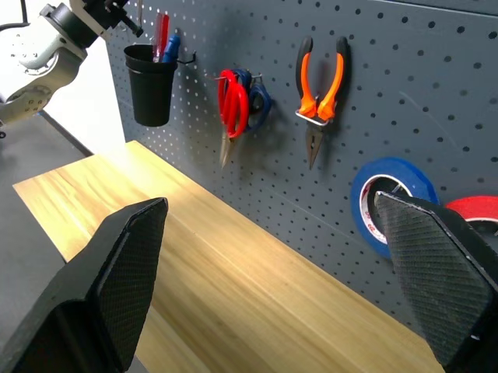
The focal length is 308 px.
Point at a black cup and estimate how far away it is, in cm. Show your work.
Position in the image: (149, 84)
Edges: (149, 45), (159, 126)
Size in pixels = sqrt((159 - 149)^2 + (126 - 45)^2) = 82 px
Real size ≈ 13.5 cm
Distance = focal length * real size / size in pixels = 308 * 13.5 / 82 = 50.7 cm
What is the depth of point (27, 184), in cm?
66.1
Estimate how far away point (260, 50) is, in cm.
41.8
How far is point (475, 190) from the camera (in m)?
0.309
